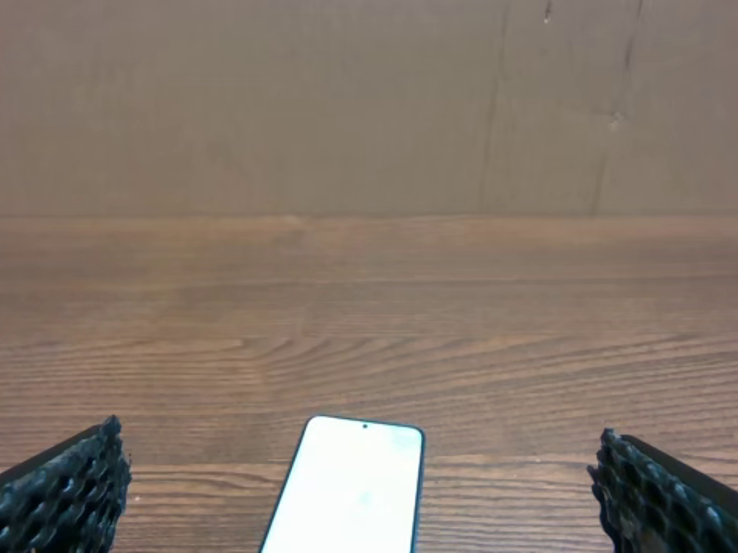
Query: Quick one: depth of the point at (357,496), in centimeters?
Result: The camera is 26.9 cm from the point at (357,496).
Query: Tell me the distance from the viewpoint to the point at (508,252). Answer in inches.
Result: Around 21.1 in.
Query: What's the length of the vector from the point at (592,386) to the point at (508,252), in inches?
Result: Somewhere around 8.2 in.
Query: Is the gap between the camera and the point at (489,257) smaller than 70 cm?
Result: Yes
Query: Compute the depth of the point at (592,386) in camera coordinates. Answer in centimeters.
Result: It's 35.8 cm away.
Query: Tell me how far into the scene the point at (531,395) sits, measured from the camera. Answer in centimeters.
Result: Somewhere near 35.0 cm.
